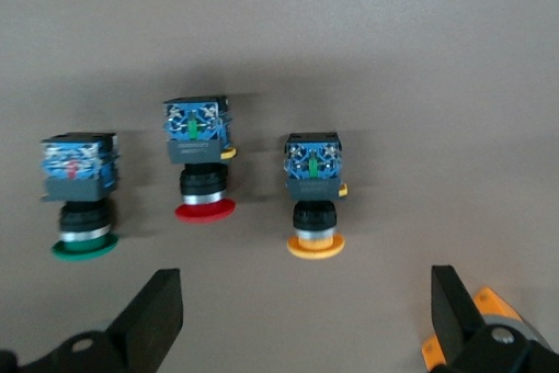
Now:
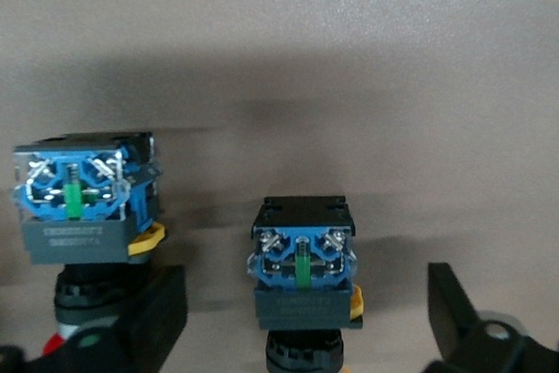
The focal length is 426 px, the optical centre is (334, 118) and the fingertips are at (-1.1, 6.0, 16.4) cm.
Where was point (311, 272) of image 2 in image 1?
[317, 169]
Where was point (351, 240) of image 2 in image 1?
[339, 151]
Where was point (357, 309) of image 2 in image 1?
[343, 191]
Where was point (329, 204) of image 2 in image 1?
[327, 135]
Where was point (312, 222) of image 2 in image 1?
[318, 140]
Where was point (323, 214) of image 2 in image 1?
[324, 138]
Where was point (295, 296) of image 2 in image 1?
[309, 181]
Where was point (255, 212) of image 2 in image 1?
[286, 140]
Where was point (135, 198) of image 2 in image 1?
[222, 130]
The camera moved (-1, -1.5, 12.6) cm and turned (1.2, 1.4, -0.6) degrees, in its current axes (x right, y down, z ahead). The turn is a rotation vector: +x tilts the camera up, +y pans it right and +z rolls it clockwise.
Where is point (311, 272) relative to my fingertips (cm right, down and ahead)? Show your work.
Same point in image 1: (317, 169)
Lens distortion: small
With the camera's turn undone = (317, 169) rotated by (-1.2, -1.4, 0.6) degrees = (306, 178)
Shift in y = 178 − 272 = -94 px
Pixels from centre = 178 − 118 = 60 px
Depth = (focal length × move down − pixels from centre × move ahead) / shift = (426 × (-1.5) − 60 × 12.6) / (-94) = (-639 − 756) / (-94) = -1395 / (-94) = 14.8 cm
Right of the camera = (x − centre x) × depth / focal length = (311 − 334) × 14.8 / 426 = -0.8 cm
Down from the camera = (y − centre y) × depth / focal length = (272 − 118) × 14.8 / 426 = 5.4 cm
From the fingertips = (right, down, depth) − fingertips = (-0.8, 5.4, 14.8) − (-1.1, 6.0, 16.4) = (0.3, -0.6, -1.6) cm
Would closing now pinch that exact spot? yes
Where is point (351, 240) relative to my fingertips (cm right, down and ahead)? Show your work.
Same point in image 1: (339, 151)
Lens distortion: small
With the camera's turn undone = (339, 151) rotated by (-1.2, -1.4, 0.6) degrees = (328, 160)
Shift in y = 160 − 240 = -80 px
Pixels from centre = 160 − 118 = 42 px
Depth = (focal length × move down − pixels from centre × move ahead) / shift = (426 × (-1.5) − 42 × 12.6) / (-80) = (-639 − 529.2) / (-80) = -1168.2 / (-80) = 14.6 cm
Right of the camera = (x − centre x) × depth / focal length = (351 − 334) × 14.6 / 426 = 0.6 cm
Down from the camera = (y − centre y) × depth / focal length = (240 − 118) × 14.6 / 426 = 4.2 cm
From the fingertips = (right, down, depth) − fingertips = (0.6, 4.2, 14.6) − (-1.1, 6.0, 16.4) = (1.7, -1.8, -1.8) cm
Would closing now pinch that exact spot? no
